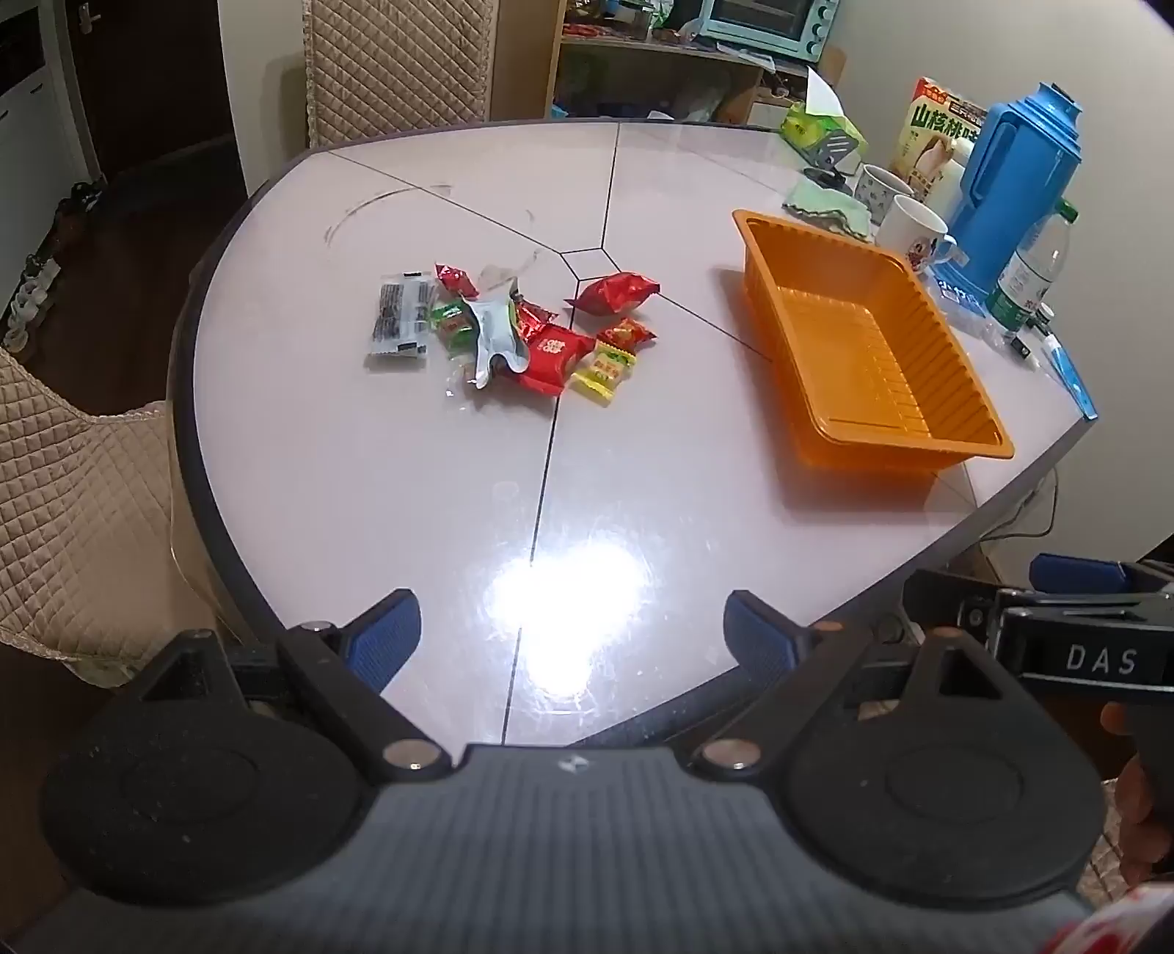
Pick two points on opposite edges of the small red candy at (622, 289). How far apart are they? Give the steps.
Physical size: about 6.0 cm
Opposite edges: (582, 310), (646, 278)
Size in pixels = sqrt((646 - 582)^2 + (310 - 278)^2) = 72 px
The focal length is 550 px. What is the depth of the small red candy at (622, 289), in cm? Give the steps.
Distance = focal length * physical size / size in pixels = 550 * 6.0 / 72 = 45.8 cm
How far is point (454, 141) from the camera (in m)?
0.62
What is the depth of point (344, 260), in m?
0.46
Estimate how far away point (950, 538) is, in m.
0.37
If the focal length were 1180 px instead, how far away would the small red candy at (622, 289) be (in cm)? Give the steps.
Distance = focal length * physical size / size in pixels = 1180 * 6.0 / 72 = 98.3 cm
